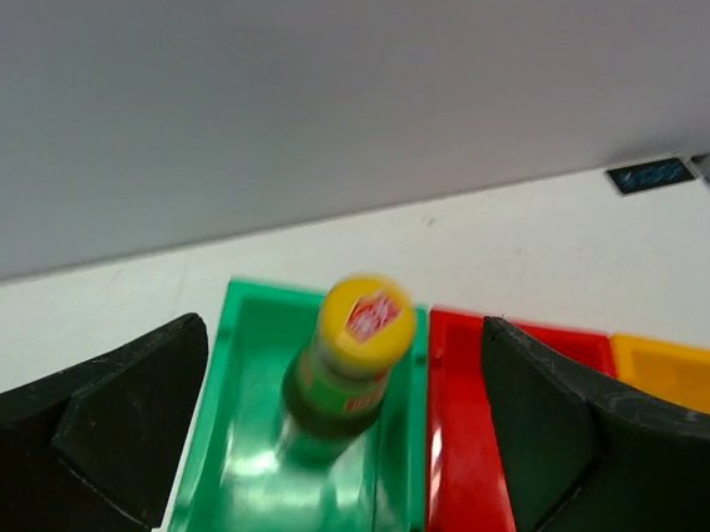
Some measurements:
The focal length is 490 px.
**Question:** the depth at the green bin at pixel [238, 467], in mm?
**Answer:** Looks like 302 mm.

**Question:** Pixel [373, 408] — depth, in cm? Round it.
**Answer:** Somewhere near 21 cm.

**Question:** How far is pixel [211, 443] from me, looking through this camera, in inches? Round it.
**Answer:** That's 10 in.

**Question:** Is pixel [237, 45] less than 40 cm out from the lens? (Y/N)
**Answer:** Y

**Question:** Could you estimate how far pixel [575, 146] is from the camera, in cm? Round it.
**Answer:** About 44 cm from the camera.

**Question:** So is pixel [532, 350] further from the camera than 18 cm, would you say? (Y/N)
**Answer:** N

